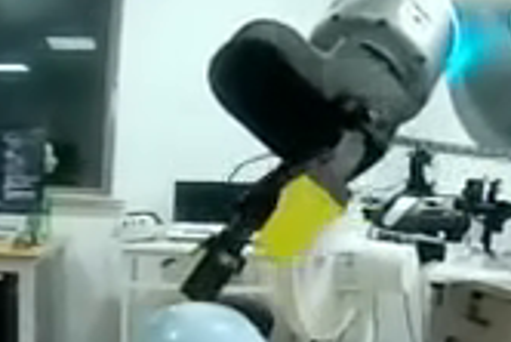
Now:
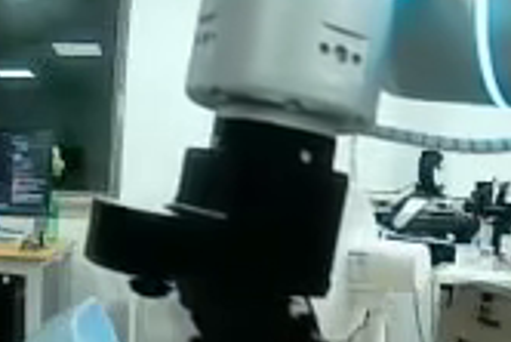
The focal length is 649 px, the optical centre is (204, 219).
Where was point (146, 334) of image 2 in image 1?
[137, 331]
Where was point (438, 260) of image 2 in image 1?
[428, 258]
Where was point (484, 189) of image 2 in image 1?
[475, 187]
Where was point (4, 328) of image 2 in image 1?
out of view
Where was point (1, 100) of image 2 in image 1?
out of view
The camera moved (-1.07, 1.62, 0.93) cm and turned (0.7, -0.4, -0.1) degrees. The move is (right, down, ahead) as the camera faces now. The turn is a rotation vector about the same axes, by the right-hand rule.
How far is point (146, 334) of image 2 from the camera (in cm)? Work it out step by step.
In image 1: (137, 331)
Lens distortion: small
With the camera's turn undone = (137, 331) rotated by (-0.7, 0.4, 0.1) degrees = (141, 339)
Disparity in x = 141 − 146 = -5 px, too small to triangulate
Estimated depth ≈ 235.3 cm
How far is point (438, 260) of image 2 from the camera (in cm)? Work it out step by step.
In image 1: (428, 258)
Lens distortion: too large to triangulate
Estimated depth ≈ 181.8 cm
